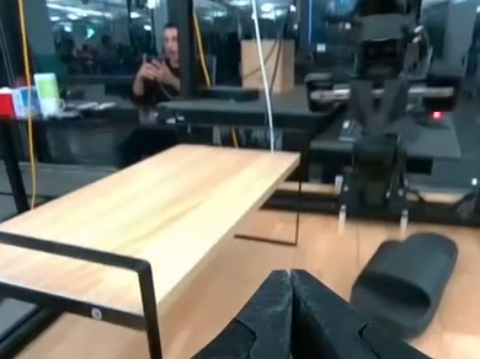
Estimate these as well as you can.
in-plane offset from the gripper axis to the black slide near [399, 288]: 0.156 m to the right, then 0.175 m down
